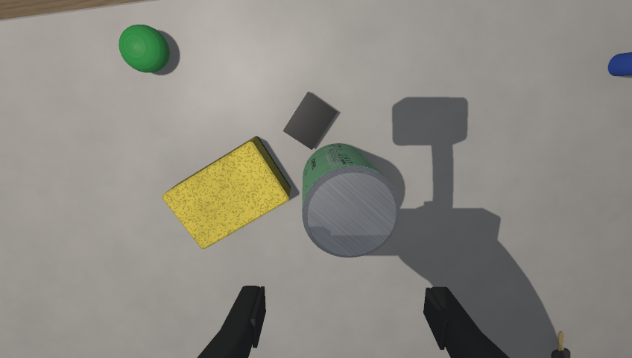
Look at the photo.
How far is the sponge at pixel (229,193) from me, looking through this camera? Give it in centimeters. Reply in plain English.
About 29.7 cm from the camera.
How far away from the viewer does the key at pixel (560,348) sit? Give it in centimeters. Reply in plain English.
Its depth is about 40.8 cm.
What distance separates the block at pixel (310,121) from the camera? Give it in centimeters. Reply in plain English.
Roughly 30.4 cm.
Which is further into the scene, the ball at pixel (144,48) or the point at (548,293)? Reply in plain English.
Farther: the point at (548,293)
What's the depth of the can at pixel (347,202) in this frame? Give it in centimeters. Reply in plain English.
Looks like 22.9 cm.
What's the distance from my viewpoint to the point at (40,244)? Give it in centimeters. Reply in plain English.
It's about 34.6 cm away.
Is the point at (62,348) more remote from the camera than the point at (298,42)? Write 1 for yes and 0 for no.
1
